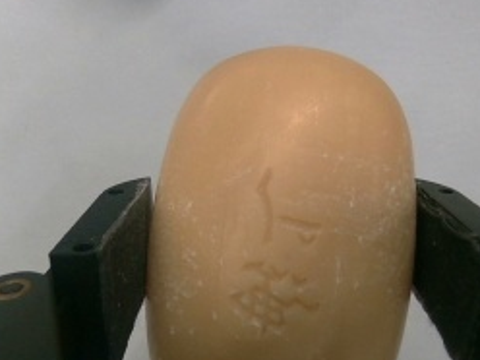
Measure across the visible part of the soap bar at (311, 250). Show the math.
Real span ≈ 5.6 cm
Edges: (152, 241), (411, 256)
Span in the image = √((411 − 152)² + (256 − 241)²) = 259 px
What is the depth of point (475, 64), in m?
0.18
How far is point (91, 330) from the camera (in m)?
0.07
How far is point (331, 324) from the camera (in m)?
0.08
